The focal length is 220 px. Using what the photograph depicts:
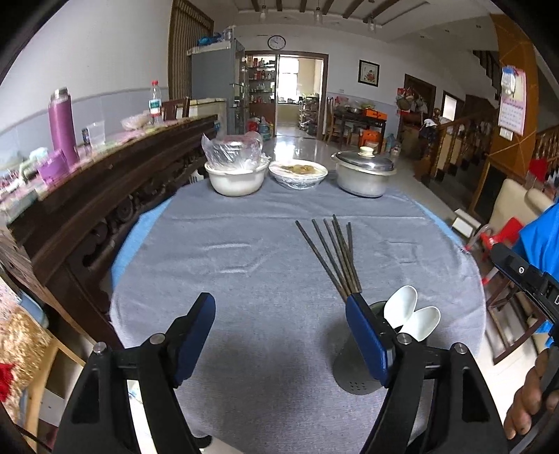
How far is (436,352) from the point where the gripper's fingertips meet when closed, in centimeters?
9.6

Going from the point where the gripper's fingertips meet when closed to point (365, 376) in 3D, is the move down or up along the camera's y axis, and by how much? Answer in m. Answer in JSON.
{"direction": "down", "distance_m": 0.092}

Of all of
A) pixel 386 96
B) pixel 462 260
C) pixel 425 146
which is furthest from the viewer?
pixel 386 96

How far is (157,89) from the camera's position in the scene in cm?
70.6

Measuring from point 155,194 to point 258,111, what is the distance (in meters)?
4.28

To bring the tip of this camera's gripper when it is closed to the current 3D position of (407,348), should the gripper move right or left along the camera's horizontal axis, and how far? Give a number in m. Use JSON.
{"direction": "right", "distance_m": 0.050}

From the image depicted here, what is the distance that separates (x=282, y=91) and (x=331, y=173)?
4.50 m

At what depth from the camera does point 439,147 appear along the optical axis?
7.418 ft

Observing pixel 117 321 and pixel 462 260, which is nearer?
pixel 117 321

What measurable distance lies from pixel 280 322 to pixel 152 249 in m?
0.30

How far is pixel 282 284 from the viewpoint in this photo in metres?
0.34

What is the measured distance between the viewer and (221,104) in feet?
6.69

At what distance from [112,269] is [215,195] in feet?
1.13

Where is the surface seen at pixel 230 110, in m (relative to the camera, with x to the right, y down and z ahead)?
(-0.653, -1.717, 2.436)

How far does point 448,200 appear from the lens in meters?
2.09

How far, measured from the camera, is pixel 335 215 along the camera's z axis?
0.52m

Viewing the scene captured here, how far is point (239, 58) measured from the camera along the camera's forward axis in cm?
228.3

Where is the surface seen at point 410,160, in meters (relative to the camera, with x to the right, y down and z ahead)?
(2.870, -1.741, 3.822)

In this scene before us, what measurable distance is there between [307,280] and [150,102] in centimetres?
103.8

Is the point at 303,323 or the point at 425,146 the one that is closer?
the point at 303,323

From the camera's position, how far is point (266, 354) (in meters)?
0.24

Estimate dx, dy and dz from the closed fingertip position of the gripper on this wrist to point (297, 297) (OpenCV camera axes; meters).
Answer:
(0.029, 0.054, 0.190)

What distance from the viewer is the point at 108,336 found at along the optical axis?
0.32 meters

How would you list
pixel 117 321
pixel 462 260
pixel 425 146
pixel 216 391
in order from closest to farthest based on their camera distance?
pixel 216 391, pixel 117 321, pixel 462 260, pixel 425 146

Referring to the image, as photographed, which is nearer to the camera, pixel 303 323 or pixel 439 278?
pixel 303 323

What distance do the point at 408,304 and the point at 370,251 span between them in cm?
24.7

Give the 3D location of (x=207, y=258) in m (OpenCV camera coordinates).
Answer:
(-0.133, 0.035, 0.380)
